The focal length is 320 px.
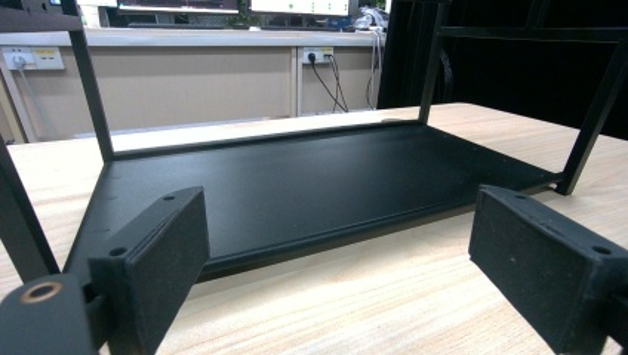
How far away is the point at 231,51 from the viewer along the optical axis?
136.5 centimetres

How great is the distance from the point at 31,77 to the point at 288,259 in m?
1.417

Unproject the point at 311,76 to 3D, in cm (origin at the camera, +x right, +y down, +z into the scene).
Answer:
(-0.9, -49.6, 156.1)

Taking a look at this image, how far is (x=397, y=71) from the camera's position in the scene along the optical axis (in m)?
1.333

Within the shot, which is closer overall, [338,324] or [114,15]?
[338,324]

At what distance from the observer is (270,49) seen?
1427mm

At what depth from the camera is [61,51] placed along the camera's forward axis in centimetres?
112.9

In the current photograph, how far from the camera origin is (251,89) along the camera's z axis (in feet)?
4.808

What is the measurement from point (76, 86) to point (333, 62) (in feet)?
3.551

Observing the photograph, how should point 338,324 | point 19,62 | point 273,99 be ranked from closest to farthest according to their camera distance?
point 338,324, point 19,62, point 273,99

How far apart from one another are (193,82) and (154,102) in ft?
0.584

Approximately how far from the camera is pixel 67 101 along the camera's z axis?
1.198m

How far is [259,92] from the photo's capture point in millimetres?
1487

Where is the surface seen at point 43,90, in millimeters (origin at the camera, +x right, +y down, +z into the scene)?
(-978, -317, 1157)

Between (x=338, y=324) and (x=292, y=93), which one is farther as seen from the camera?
(x=292, y=93)

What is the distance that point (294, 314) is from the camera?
0.529 feet

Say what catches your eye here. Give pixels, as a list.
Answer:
- rack (311, 184)

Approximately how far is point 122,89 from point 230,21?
682 mm
